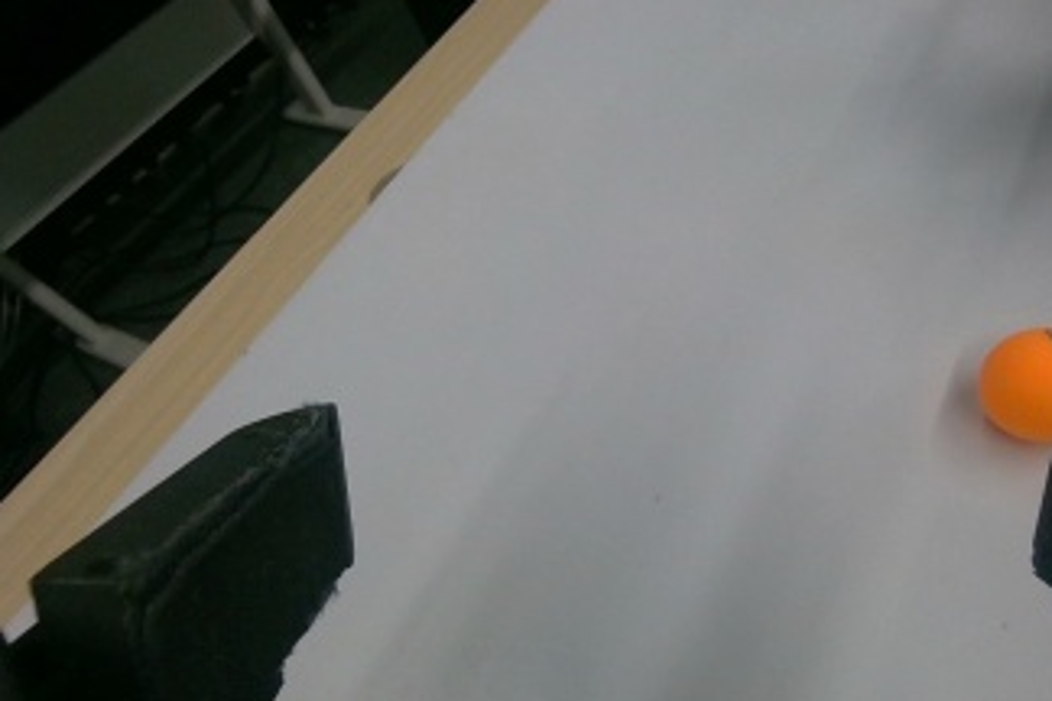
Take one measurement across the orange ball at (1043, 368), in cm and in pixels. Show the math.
Physical span ≈ 3.9 cm
Opposite edges: (1043, 329), (1043, 442)
Apparent span = 442 − 329 = 113 px
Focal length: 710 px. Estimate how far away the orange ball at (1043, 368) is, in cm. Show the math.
Depth = focal length × physical span ÷ apparent span = 710 × 3.9 ÷ 113 = 24.5 cm
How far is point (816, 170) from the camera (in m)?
0.364
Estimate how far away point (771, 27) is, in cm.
43.9
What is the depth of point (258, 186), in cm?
170.5
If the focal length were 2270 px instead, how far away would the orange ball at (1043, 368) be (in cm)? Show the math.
Depth = focal length × physical span ÷ apparent span = 2270 × 3.9 ÷ 113 = 78.3 cm
